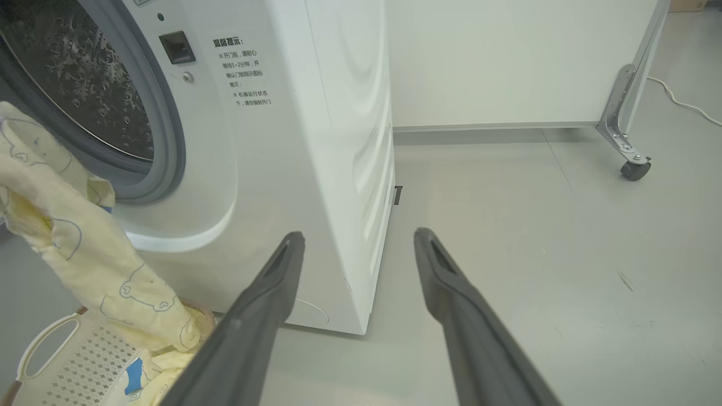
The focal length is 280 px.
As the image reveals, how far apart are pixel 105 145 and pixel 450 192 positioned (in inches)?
28.12

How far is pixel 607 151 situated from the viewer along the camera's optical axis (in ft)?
2.51

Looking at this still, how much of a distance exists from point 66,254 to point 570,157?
1.05 meters

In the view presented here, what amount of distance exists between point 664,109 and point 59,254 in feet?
4.99

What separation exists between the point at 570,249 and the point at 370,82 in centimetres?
53.2

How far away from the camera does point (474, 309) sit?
7.0 cm

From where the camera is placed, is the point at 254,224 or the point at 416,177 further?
the point at 416,177

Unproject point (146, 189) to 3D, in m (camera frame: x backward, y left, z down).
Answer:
(-0.332, 0.268, -0.016)

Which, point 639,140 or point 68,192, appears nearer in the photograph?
point 68,192

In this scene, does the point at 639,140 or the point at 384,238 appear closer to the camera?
the point at 384,238

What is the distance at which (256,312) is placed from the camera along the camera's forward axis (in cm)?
7.0

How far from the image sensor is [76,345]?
1.421 ft

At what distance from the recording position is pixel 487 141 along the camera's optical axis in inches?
33.98

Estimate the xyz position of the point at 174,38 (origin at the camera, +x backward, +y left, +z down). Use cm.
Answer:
(-20.1, 14.4, -12.5)

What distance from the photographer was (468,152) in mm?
838

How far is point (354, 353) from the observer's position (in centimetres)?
46.8

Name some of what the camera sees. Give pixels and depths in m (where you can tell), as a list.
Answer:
- castor [635,169]: 0.656 m
- basket [62,355]
- hanging garment [73,247]: 0.274 m

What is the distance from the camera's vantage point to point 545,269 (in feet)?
1.78
